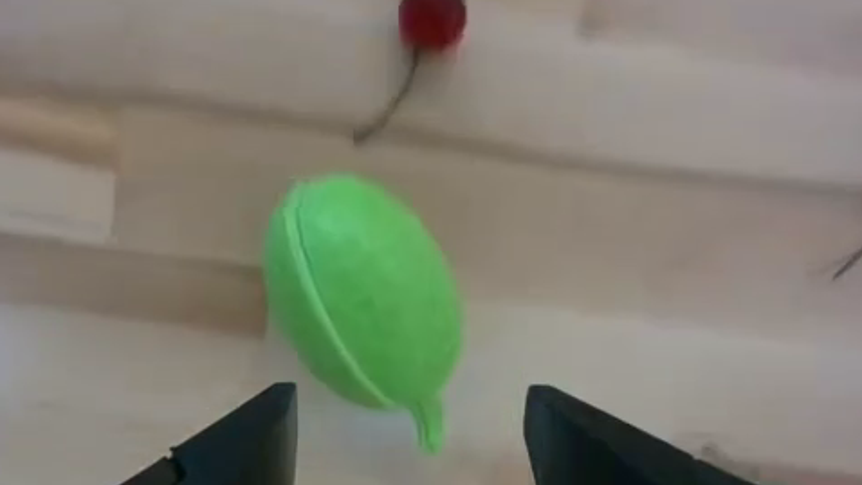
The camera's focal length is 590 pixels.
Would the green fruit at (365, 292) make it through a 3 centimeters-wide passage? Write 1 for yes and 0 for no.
0
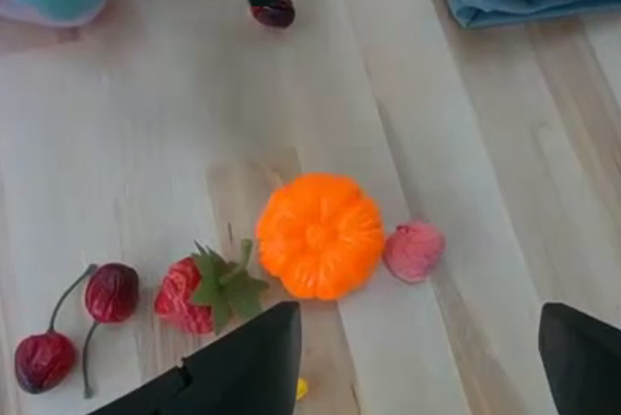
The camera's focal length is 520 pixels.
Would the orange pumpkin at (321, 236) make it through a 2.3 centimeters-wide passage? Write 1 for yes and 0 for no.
0
